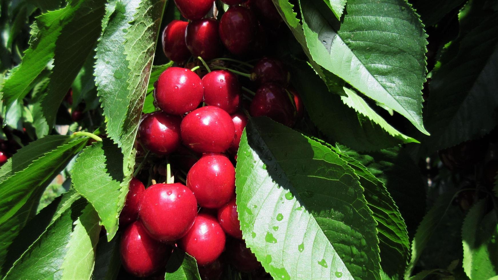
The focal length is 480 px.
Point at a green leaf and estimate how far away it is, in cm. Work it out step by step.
Pixel: (102, 181)
Edges: (95, 142), (112, 237)
Apparent size = √((112 - 95)² + (237 - 142)²) = 97 px
Actual size ≈ 4.1 cm
Depth = focal length · actual size / apparent size = 480 · 4.1 / 97 = 20.3 cm
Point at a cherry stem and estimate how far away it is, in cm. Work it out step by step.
Pixel: (233, 71)
Edges: (213, 67), (250, 75)
Apparent size = √((250 - 213)² + (75 - 67)²) = 38 px
Actual size ≈ 1.8 cm
Depth = focal length · actual size / apparent size = 480 · 1.8 / 38 = 22.7 cm
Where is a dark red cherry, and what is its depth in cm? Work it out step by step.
Pixel: (168, 211)
Edges: (156, 239), (180, 183)
Apparent size = √((180 - 156)² + (239 - 183)²) = 61 px
Actual size ≈ 2.5 cm
Depth = focal length · actual size / apparent size = 480 · 2.5 / 61 = 19.7 cm
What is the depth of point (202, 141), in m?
0.206
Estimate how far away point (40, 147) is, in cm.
25.4
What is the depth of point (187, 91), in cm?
21.2
